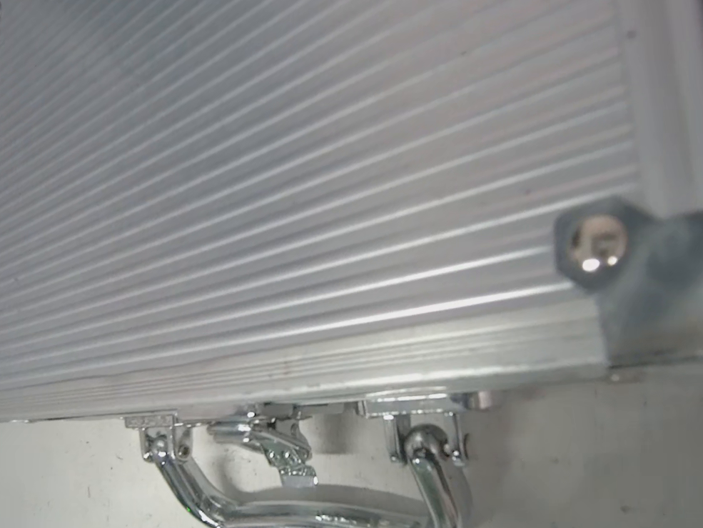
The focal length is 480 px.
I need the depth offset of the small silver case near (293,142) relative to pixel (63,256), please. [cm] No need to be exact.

-3 centimeters

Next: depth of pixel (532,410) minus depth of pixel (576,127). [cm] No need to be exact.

5 centimeters

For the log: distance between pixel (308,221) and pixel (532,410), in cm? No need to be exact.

7 centimeters

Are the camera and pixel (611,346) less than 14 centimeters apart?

yes

